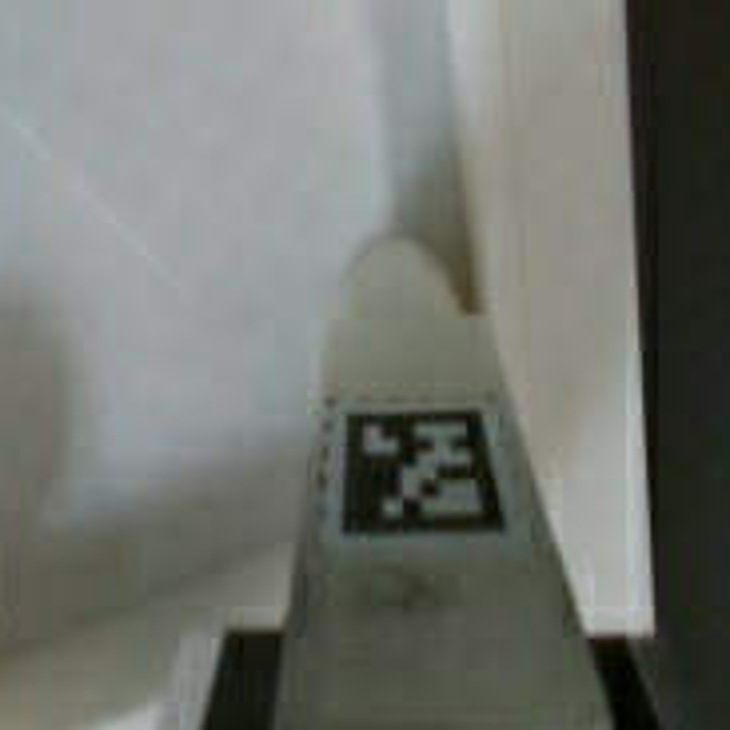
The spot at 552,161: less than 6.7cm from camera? no
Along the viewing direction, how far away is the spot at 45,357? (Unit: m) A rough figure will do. around 0.15m
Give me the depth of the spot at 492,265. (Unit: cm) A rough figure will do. around 12cm
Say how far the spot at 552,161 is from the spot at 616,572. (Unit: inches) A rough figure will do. around 2in
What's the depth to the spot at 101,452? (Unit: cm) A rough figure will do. around 15cm
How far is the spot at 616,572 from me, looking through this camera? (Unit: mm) around 131mm
